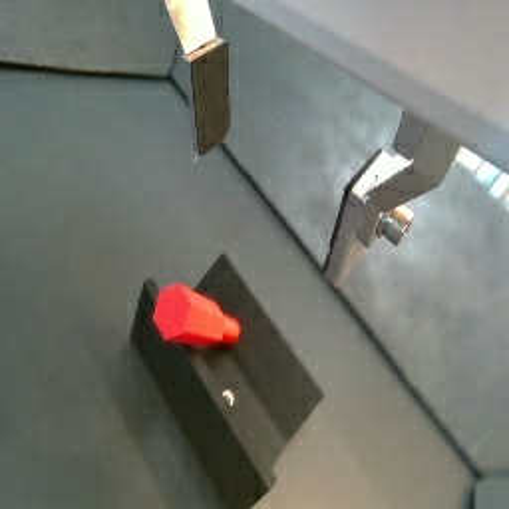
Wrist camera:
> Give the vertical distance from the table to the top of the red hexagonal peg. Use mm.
Roughly 84 mm
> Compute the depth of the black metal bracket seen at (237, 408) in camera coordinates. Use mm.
Roughly 229 mm
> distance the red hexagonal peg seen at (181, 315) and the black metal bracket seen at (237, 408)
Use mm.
Roughly 97 mm
